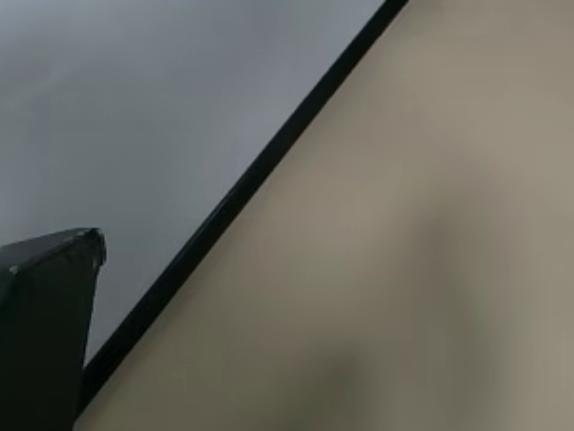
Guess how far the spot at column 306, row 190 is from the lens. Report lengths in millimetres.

167 mm.

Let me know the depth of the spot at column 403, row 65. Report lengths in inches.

7.3 in.

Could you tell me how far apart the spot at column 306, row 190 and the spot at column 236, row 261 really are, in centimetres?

2.3 cm.

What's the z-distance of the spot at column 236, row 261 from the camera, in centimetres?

15.8 cm.

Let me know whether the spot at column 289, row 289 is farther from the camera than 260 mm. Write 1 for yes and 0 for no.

0

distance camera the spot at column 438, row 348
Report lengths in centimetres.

15.1 cm.

